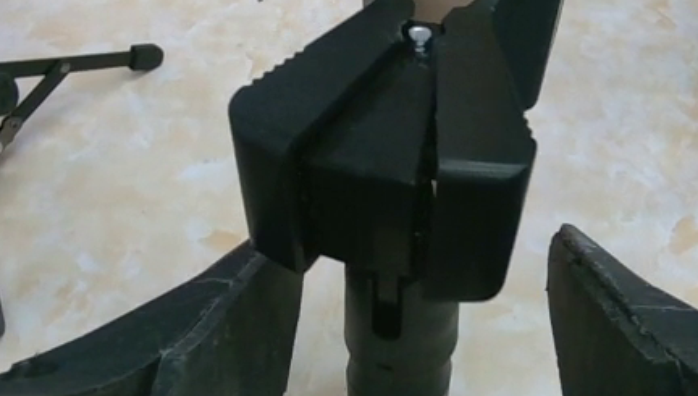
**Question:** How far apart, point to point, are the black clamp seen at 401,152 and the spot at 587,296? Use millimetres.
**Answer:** 42 millimetres

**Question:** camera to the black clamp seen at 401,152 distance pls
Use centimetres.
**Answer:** 8.8 centimetres

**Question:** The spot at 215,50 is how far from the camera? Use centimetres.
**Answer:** 46.0 centimetres

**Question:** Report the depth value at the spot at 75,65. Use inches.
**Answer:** 16.0 inches

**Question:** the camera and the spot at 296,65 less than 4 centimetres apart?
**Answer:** no

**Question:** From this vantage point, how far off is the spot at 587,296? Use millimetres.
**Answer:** 108 millimetres

